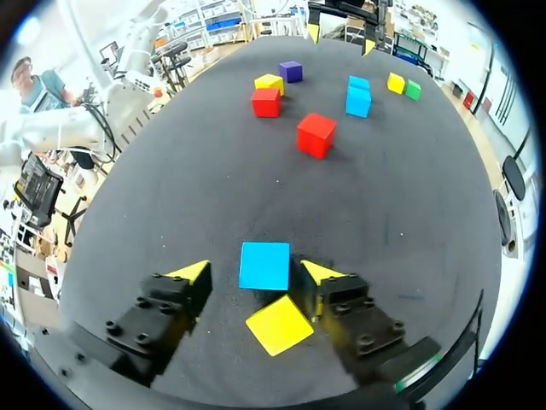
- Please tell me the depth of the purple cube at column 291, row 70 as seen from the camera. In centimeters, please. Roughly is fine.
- 24 cm from the camera.
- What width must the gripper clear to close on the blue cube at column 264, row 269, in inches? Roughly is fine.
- Approximately 1 in.
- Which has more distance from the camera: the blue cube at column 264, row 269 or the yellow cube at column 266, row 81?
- The yellow cube, by depth.
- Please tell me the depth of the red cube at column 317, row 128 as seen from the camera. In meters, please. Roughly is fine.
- It's roughly 0.15 m from the lens.
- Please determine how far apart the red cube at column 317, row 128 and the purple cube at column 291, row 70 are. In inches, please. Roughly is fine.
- Roughly 7 in.
